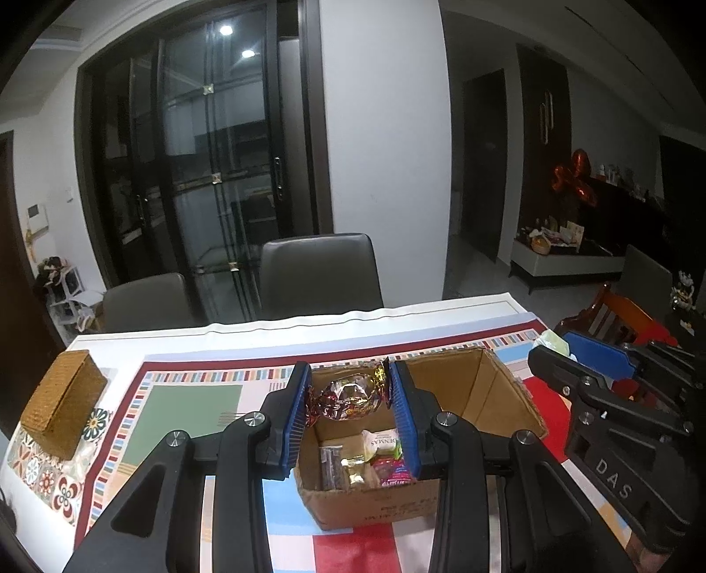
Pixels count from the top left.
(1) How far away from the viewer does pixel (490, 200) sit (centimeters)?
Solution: 254.0 centimeters.
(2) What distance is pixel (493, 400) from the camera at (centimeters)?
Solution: 28.6 centimeters.
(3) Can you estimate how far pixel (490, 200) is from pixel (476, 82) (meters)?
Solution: 1.465 meters.
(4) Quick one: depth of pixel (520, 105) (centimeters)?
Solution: 156.2 centimeters.
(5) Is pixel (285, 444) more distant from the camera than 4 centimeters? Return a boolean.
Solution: True
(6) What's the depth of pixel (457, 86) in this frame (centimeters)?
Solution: 240.9 centimeters.
